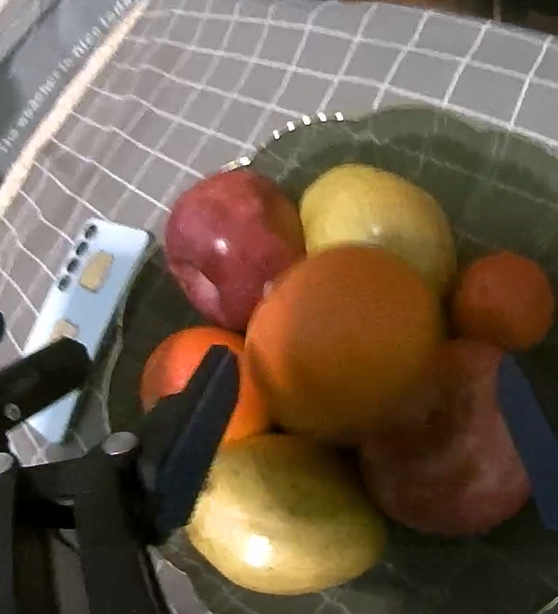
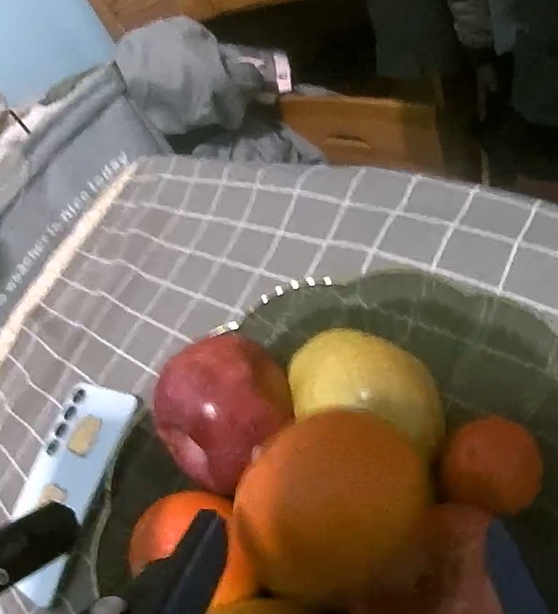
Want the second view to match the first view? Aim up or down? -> Down
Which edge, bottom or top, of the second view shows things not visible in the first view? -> Top
